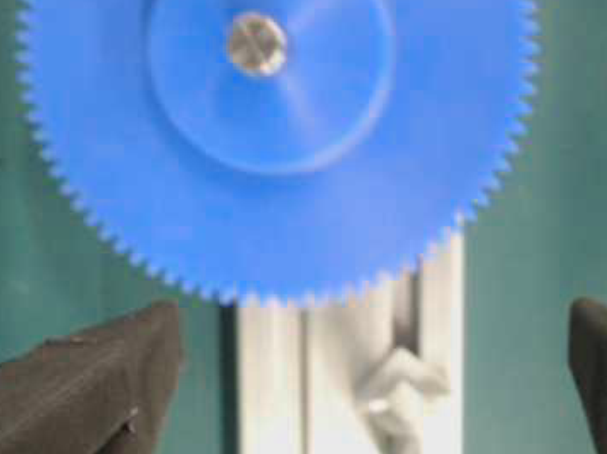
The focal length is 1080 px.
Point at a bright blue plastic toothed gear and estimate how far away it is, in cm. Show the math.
Position in the image: (300, 182)
Opposite edges: (28, 87), (531, 87)
Apparent size = 531 - 28 = 503 px
Actual size ≈ 12.1 cm
Depth = focal length · actual size / apparent size = 1080 · 12.1 / 503 = 26.0 cm
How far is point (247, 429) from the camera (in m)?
0.30
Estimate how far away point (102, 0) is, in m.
0.26
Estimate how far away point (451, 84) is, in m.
0.26
